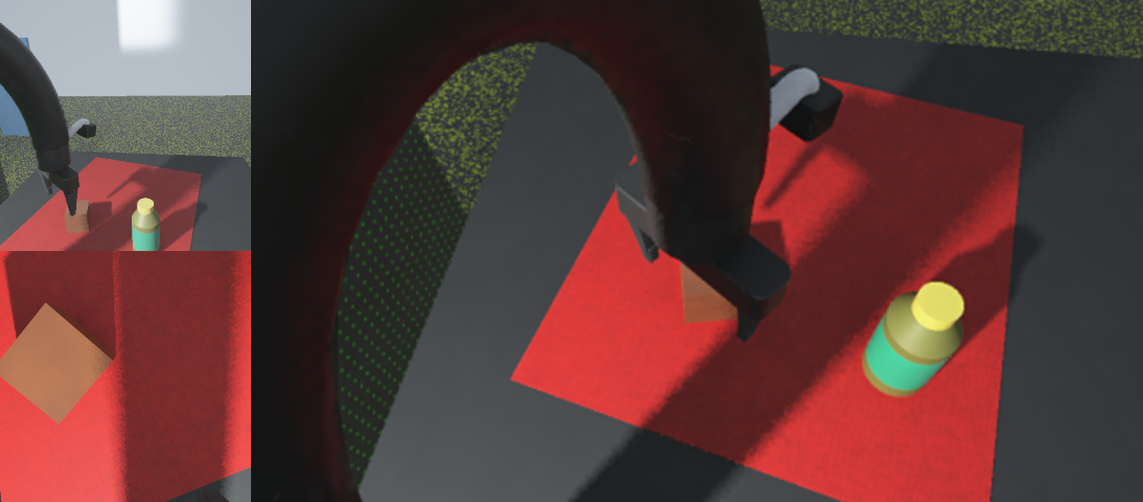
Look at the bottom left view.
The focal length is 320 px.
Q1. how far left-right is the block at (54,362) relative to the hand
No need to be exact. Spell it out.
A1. one inch to the left

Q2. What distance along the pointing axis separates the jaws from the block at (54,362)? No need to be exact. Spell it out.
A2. two inches

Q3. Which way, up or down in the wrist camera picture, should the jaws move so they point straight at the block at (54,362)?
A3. up

